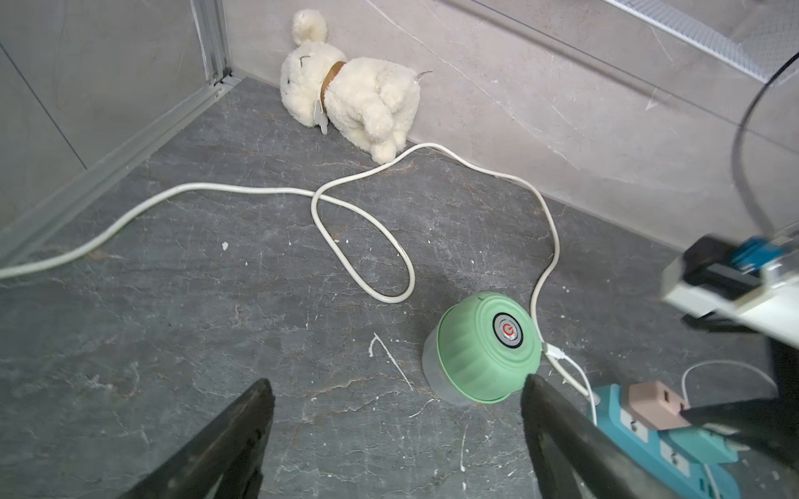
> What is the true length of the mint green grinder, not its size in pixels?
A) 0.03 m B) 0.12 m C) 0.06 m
B
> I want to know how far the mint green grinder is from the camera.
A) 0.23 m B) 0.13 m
A
